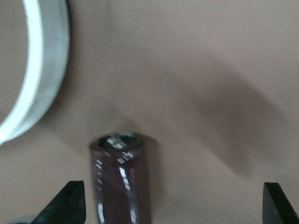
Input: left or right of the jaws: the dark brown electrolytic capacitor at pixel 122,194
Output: Left
